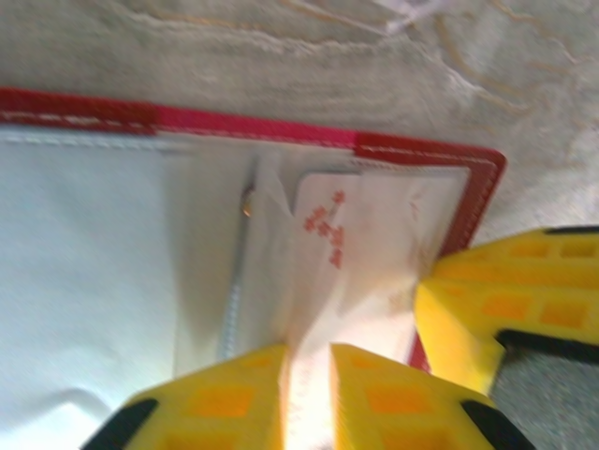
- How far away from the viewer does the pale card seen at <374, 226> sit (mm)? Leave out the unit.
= 96
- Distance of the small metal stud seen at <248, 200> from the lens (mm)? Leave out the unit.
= 78
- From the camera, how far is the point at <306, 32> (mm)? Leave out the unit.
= 70
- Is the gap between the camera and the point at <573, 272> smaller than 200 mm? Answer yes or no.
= Yes.
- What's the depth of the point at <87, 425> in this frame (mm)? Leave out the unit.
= 81
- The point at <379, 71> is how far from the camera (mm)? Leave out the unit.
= 82
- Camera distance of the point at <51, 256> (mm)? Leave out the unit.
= 64
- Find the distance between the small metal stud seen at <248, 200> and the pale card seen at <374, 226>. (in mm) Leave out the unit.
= 36
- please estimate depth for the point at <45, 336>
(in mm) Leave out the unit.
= 69
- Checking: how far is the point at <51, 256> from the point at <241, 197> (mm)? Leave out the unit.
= 36
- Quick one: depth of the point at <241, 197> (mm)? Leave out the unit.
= 77
